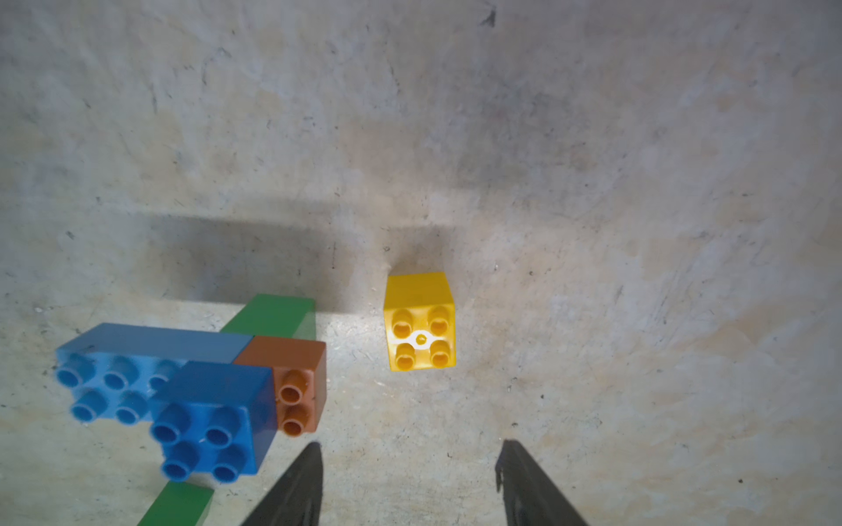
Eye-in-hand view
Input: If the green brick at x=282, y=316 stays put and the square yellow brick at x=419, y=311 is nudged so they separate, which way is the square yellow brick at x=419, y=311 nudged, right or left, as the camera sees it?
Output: Right
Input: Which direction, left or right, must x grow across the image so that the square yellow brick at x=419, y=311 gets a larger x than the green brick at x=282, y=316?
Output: Right
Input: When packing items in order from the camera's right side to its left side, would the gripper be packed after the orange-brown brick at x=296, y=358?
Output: No
